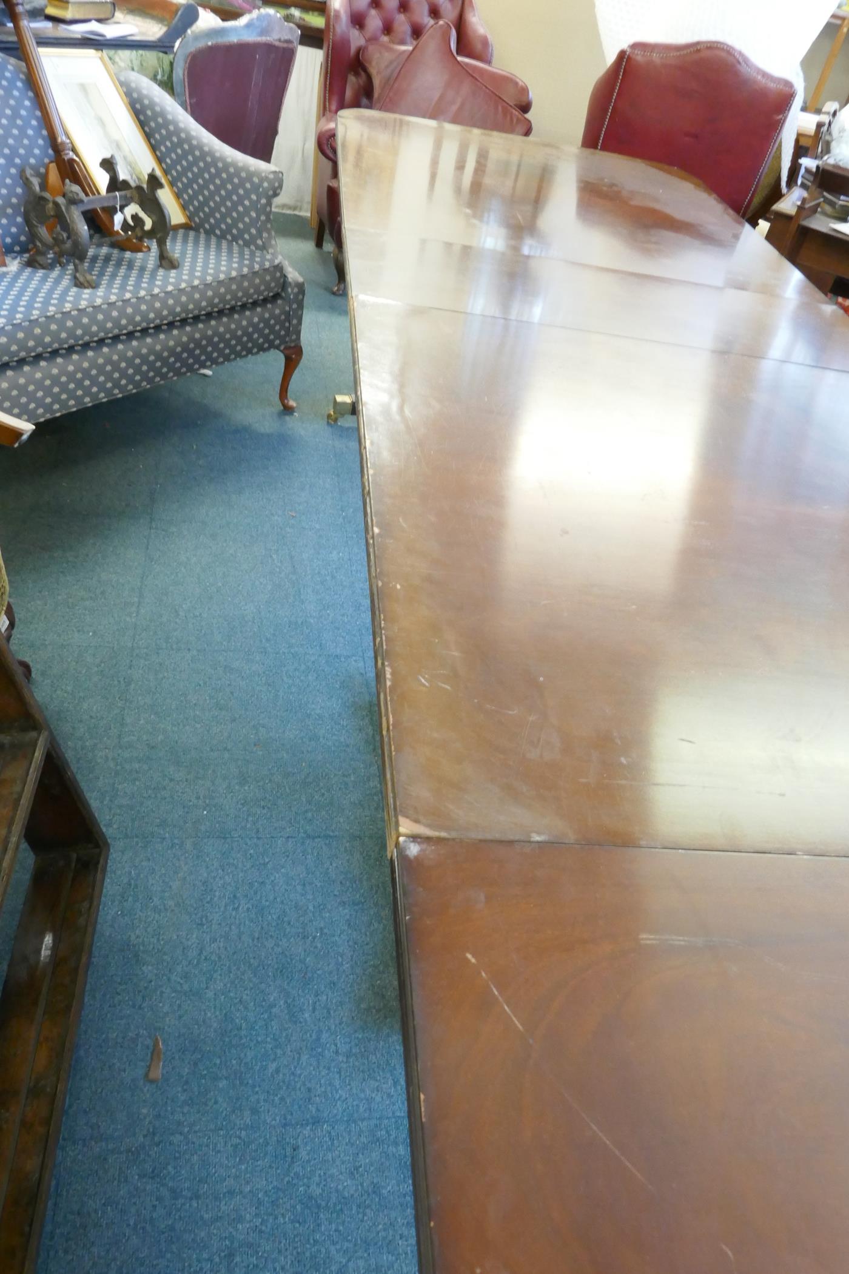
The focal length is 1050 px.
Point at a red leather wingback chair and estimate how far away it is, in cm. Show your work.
Pixel: (691, 115)
Opposite edges: (595, 90), (780, 138)
Size in pixels = sqrt((780 - 595)^2 + (138 - 90)^2) = 191 px
Physical size: about 57.4 cm
Depth = focal length * physical size / size in pixels = 1050 * 57.4 / 191 = 315.5 cm
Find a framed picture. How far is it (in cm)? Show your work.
Pixel: (104, 122)
Opposite edges: (54, 48), (176, 228)
Size in pixels = sqrt((176 - 54)^2 + (228 - 48)^2) = 217 px
Physical size: about 55.2 cm
Depth = focal length * physical size / size in pixels = 1050 * 55.2 / 217 = 267.1 cm
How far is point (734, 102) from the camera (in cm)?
310.8
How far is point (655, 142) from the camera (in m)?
3.21
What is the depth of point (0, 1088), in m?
1.52
